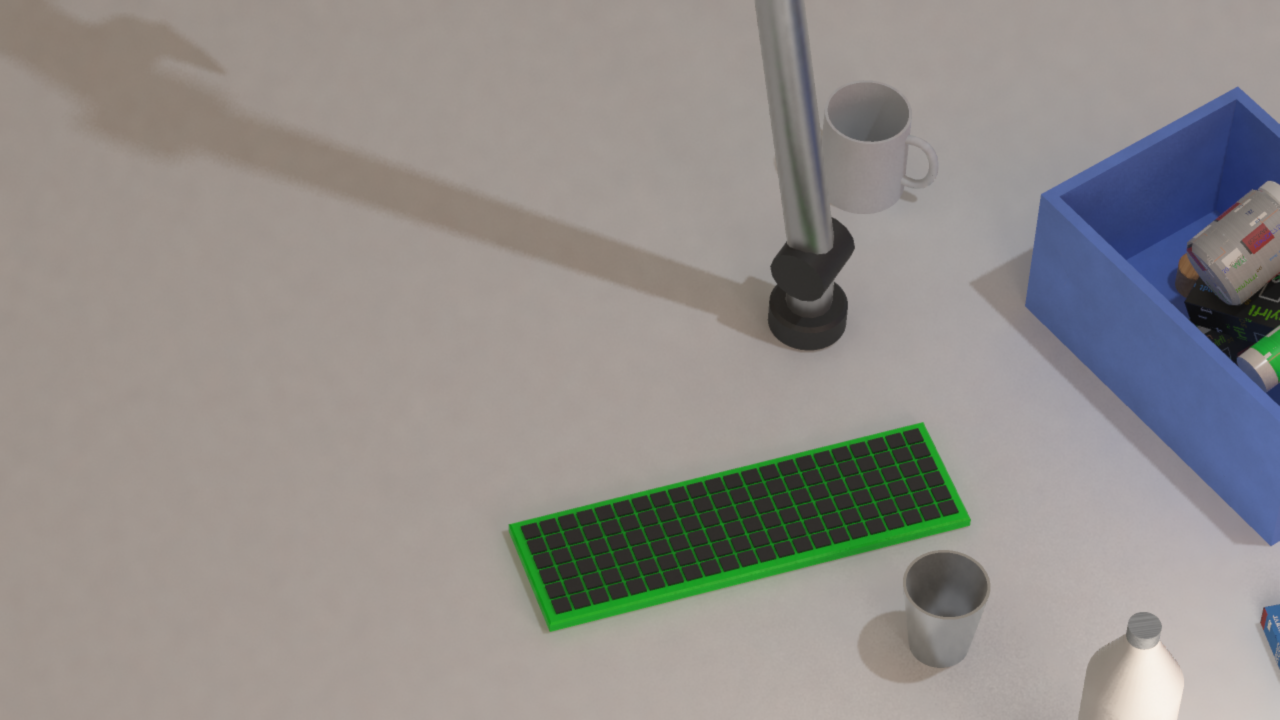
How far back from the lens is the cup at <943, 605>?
It's about 4.52 m away.
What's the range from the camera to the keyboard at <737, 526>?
Around 4.59 m.
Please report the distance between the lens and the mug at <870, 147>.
About 4.80 m from the camera.
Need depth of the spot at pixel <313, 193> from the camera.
About 4.87 m from the camera.
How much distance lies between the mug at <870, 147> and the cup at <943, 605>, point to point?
I get 0.54 m.
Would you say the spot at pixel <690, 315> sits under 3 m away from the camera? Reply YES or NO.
NO
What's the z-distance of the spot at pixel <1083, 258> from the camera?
It's roughly 4.66 m from the lens.
